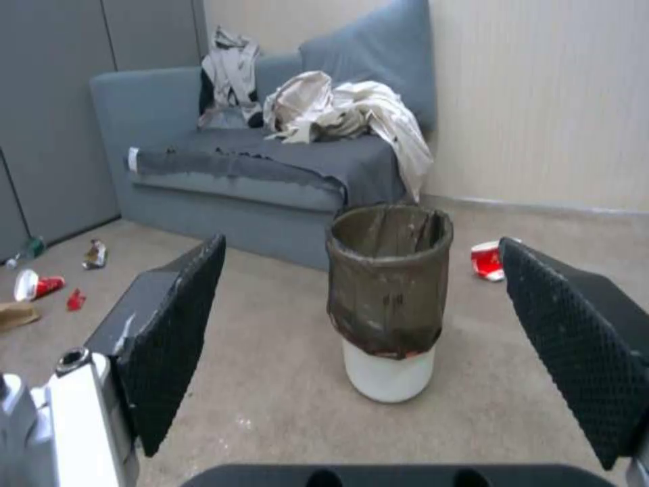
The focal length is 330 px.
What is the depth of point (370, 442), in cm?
59.1
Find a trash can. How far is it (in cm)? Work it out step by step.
Position in the image: (393, 325)
Edge pixels: (329, 296), (444, 308)
Size in pixels = √((444 - 329)² + (308 - 296)²) = 116 px
Actual size ≈ 21.8 cm
Depth = focal length × actual size / size in pixels = 330 × 21.8 / 116 = 62.0 cm
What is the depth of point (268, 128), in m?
1.659
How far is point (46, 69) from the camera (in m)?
1.473
